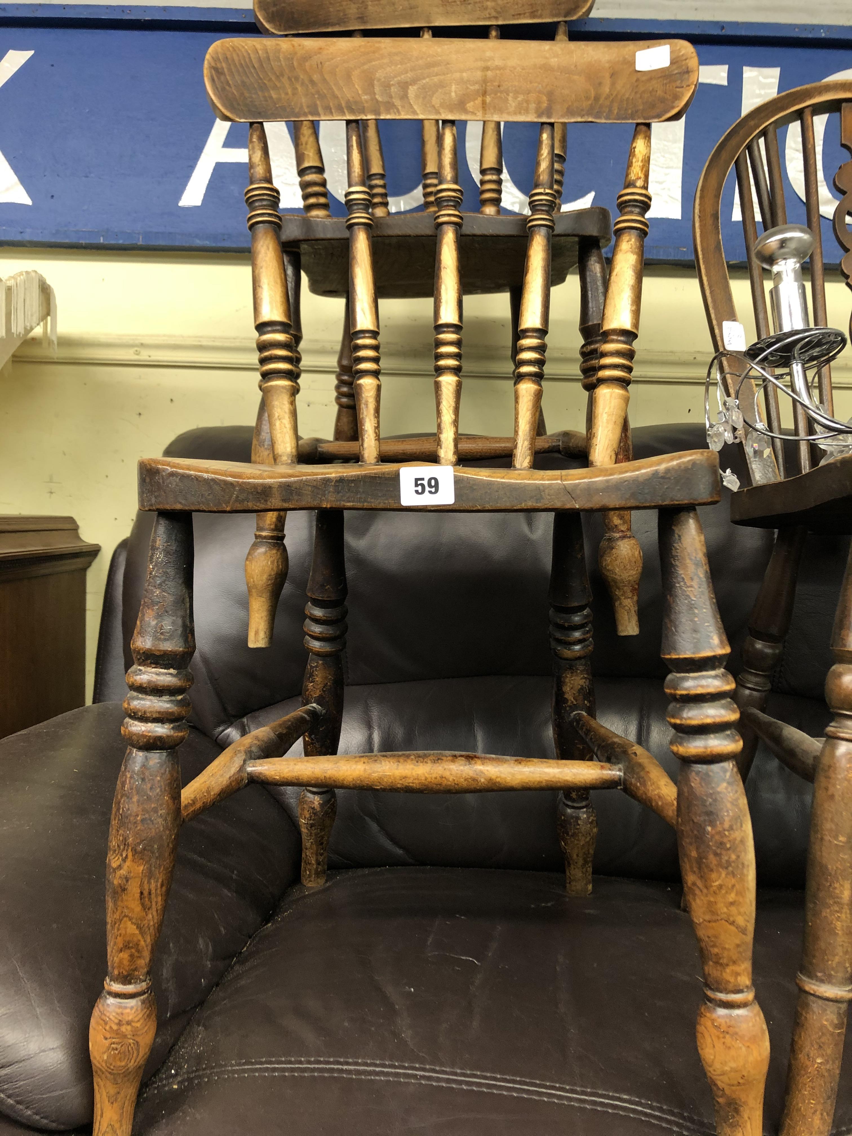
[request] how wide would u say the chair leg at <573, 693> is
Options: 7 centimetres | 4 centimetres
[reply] 4 centimetres
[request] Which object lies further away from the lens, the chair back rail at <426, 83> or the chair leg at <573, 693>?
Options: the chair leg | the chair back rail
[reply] the chair leg
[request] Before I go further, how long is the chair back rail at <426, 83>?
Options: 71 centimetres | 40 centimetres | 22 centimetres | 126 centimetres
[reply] 40 centimetres
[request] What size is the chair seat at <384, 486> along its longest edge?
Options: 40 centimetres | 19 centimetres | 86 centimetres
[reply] 40 centimetres
